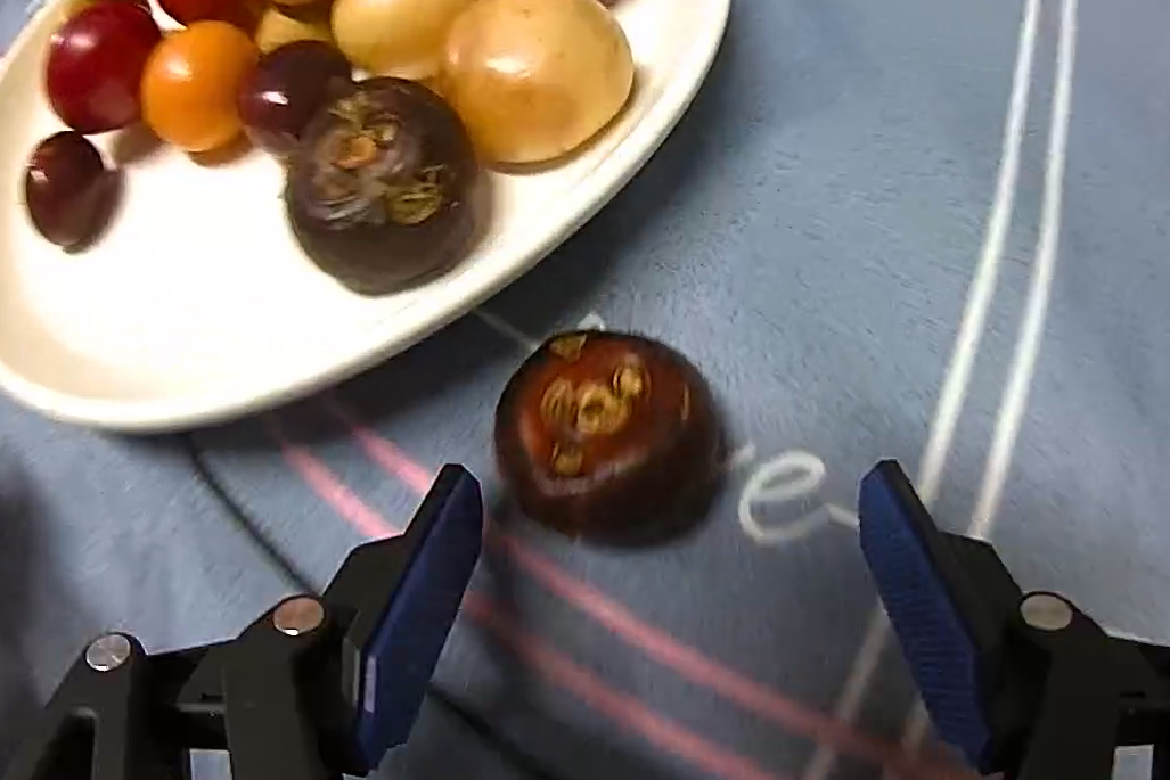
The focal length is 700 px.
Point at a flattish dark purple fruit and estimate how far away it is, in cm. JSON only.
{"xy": [603, 428], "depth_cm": 11.9}
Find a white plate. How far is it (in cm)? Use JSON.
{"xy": [191, 315], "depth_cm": 14.0}
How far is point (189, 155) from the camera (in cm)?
16.6
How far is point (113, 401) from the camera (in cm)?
10.1
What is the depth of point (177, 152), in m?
0.166
